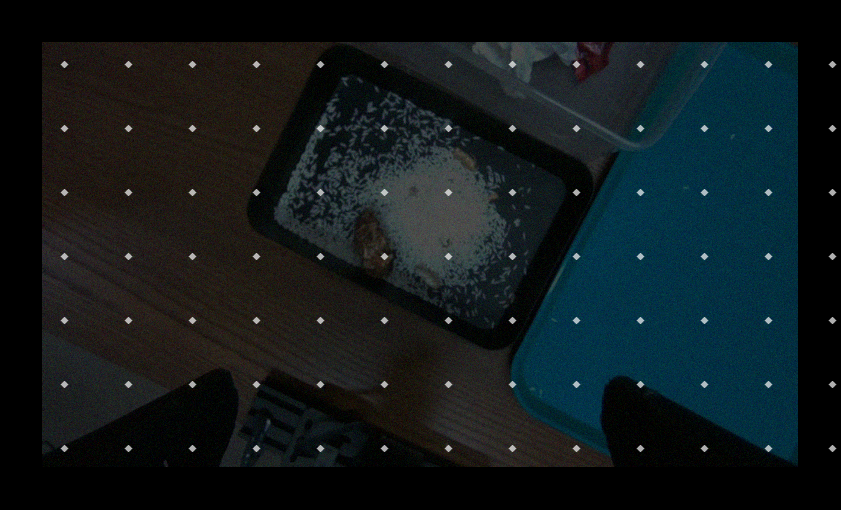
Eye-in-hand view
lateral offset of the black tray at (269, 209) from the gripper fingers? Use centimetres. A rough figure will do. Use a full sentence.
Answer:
The side offset from the fingertips to the black tray at (269, 209) works out to 15 cm left.
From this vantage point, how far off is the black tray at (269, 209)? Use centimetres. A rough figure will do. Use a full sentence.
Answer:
Relative to the camera, the black tray at (269, 209) sits at a depth of 38 cm.
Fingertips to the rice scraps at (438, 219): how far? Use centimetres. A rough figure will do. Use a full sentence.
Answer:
The rice scraps at (438, 219) sits 29 cm from the gripper's fingertips.
